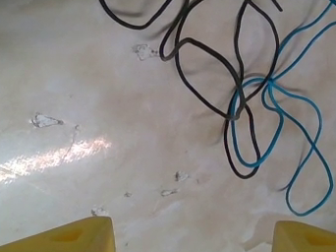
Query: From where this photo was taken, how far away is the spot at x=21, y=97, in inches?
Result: about 5.9 inches
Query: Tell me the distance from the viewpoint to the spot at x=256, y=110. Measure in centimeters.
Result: about 22.6 centimeters
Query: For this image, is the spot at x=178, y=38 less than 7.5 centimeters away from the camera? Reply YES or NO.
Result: NO
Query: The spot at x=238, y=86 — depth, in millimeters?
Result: about 209 millimeters
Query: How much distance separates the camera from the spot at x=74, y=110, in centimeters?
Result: about 16.4 centimeters
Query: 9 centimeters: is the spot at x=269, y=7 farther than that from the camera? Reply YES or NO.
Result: YES
